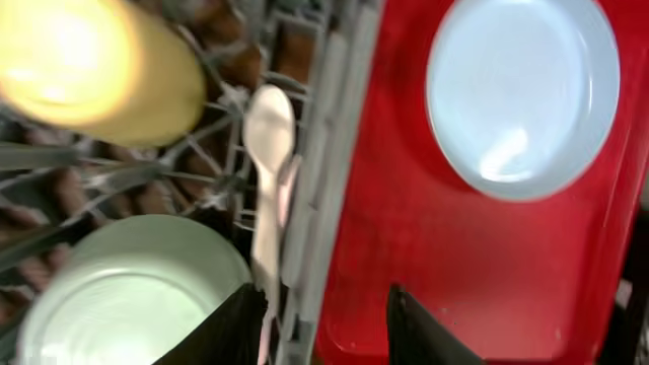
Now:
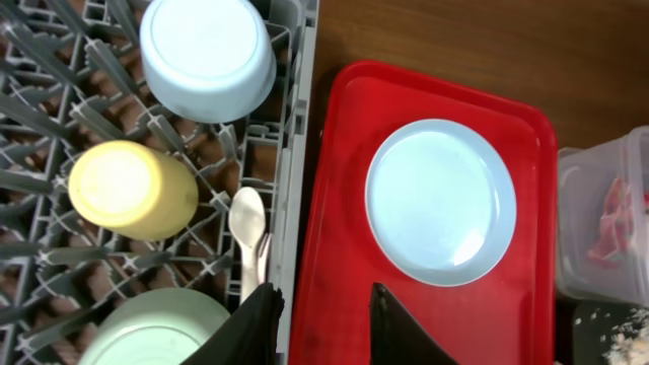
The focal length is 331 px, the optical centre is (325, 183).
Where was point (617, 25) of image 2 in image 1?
out of view
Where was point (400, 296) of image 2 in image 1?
[455, 209]
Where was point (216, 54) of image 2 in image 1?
out of view
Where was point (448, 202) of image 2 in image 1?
[526, 94]
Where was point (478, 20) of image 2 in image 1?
out of view
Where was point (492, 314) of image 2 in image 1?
[556, 230]
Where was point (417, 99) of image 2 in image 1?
out of view
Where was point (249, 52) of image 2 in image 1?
out of view
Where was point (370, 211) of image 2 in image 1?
[430, 103]
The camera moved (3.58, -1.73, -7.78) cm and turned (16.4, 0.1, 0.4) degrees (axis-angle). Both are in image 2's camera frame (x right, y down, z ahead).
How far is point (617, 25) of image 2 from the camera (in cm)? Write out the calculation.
Match in image 1: out of view, so can't triangulate
Depth by eye: about 49.4 cm
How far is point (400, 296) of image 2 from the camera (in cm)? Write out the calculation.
Match in image 1: (455, 209)
Lens distortion: small
Without the rotation = (455, 209) rotated by (-16.4, -0.1, -0.4) degrees = (463, 308)
Shift in x = 463 - 400 = 63 px
Pixels from centre = 463 - 325 = 138 px
Depth = (focal length * move right - pixels from centre * move ahead) / shift = (331 * 3.58 - 138 * (-7.78)) / 63 = (1184.98 - (-1073.64)) / 63 = 2258.62 / 63 = 35.9 cm
